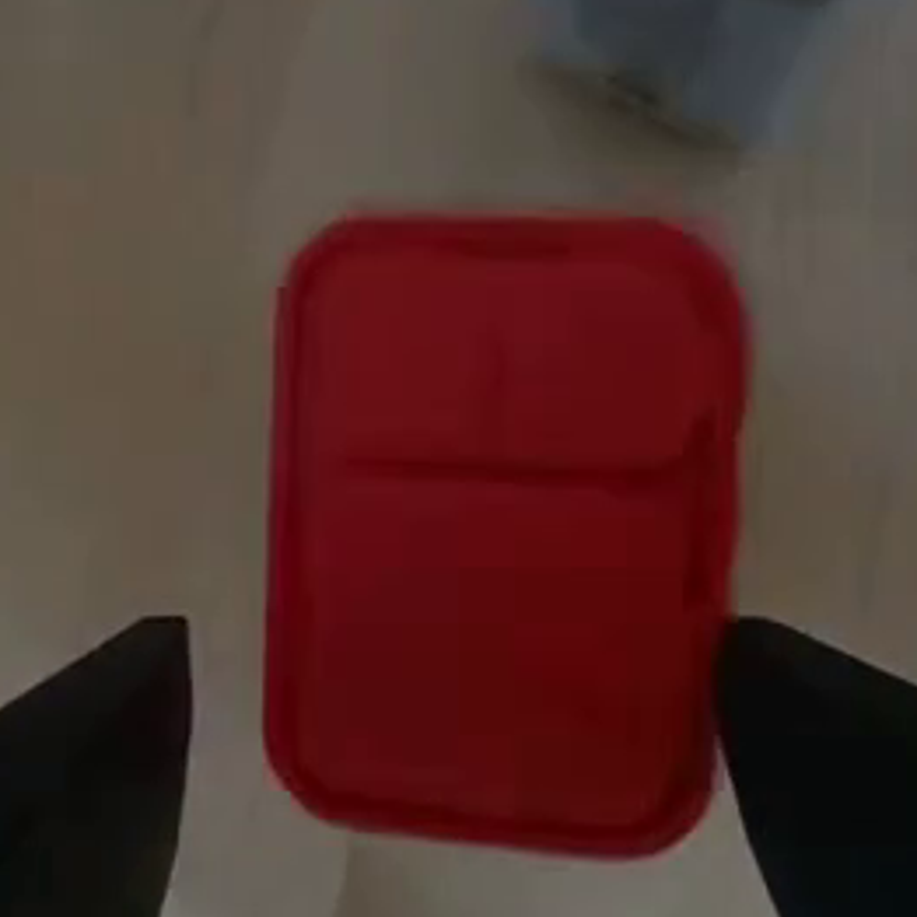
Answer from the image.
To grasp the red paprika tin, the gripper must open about 4.7cm.
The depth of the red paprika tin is 11.3cm.
